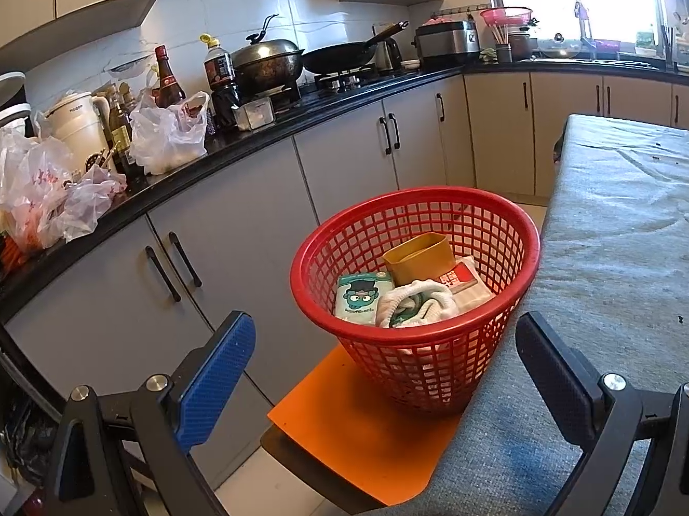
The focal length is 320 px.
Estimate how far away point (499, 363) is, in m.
0.151
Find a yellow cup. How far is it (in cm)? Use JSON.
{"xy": [419, 258], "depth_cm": 30.2}
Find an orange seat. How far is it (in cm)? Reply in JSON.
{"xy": [356, 437], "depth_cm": 28.2}
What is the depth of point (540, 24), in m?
1.584
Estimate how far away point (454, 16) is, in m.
1.810
